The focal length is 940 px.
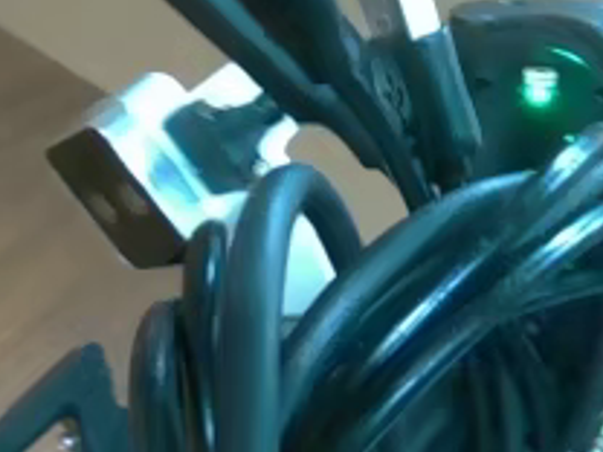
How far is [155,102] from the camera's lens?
214mm

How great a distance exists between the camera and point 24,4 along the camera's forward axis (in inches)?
35.72

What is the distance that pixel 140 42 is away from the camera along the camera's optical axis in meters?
0.89

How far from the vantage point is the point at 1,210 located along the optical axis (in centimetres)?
70.8

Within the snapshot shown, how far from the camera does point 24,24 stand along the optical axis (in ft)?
3.01

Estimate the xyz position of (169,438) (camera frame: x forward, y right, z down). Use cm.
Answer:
(9.0, -1.3, 2.0)

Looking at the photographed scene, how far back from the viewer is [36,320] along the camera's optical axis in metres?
0.64

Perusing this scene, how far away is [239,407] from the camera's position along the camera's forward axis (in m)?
0.09

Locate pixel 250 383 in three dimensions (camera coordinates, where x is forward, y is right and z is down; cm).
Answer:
(9.0, -0.5, 1.5)

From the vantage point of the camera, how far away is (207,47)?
2.850 ft

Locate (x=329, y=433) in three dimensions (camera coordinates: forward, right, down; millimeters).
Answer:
(102, 3, 22)

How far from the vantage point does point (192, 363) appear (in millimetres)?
94

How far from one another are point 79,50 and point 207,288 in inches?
33.79
